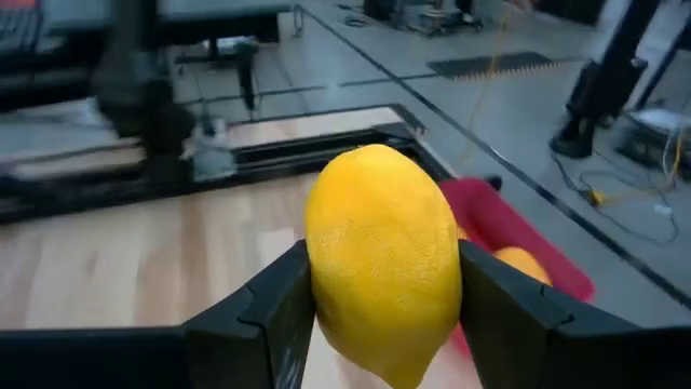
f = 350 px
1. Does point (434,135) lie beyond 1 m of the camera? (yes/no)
Yes
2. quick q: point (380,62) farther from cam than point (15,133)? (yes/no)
Yes
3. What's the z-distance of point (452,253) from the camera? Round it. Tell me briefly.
Point (452,253) sits about 0.1 m away.
